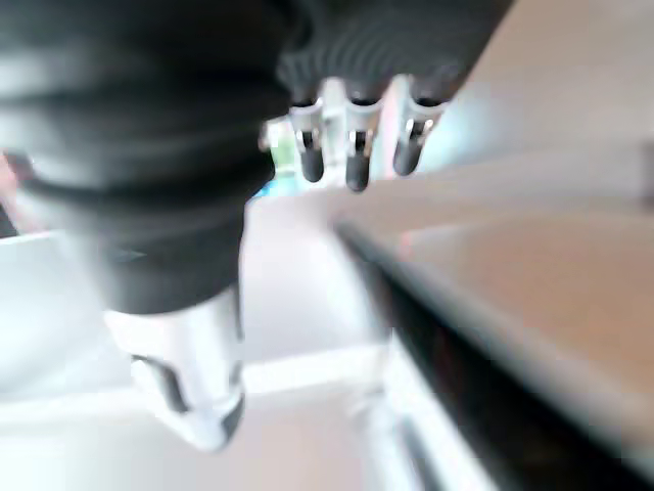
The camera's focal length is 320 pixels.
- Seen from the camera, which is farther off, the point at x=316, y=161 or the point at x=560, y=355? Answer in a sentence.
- In this photo, of the point at x=316, y=161 and the point at x=560, y=355, the more distant one is the point at x=316, y=161.
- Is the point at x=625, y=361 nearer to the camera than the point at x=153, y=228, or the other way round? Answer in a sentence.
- In the depth comparison of the point at x=153, y=228 and the point at x=625, y=361, the closer one is the point at x=153, y=228.
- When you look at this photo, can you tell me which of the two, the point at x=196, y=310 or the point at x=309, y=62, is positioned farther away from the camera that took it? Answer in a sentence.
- From the camera's viewpoint, the farther of the point at x=196, y=310 and the point at x=309, y=62 is the point at x=196, y=310.
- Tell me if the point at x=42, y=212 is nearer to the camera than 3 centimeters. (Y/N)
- N
